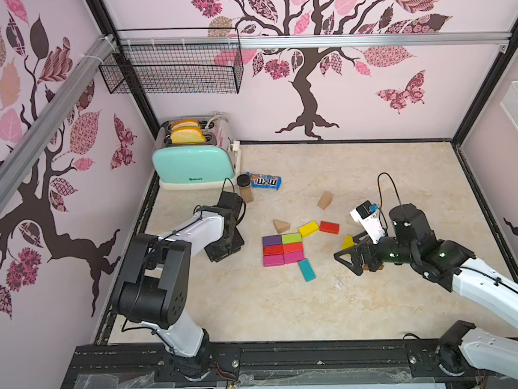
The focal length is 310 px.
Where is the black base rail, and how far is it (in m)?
(448, 362), 0.669 m
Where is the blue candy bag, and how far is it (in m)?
(260, 181), 1.100 m
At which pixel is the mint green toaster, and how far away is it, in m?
(193, 151), 0.970 m
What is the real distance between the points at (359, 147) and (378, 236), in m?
0.573
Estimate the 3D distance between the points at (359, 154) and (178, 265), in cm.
87.3
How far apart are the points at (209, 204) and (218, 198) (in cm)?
3.6
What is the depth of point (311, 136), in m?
1.257
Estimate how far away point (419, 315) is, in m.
0.822
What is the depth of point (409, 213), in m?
0.616
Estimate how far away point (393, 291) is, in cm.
86.7
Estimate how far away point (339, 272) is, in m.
0.902
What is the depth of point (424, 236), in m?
0.612
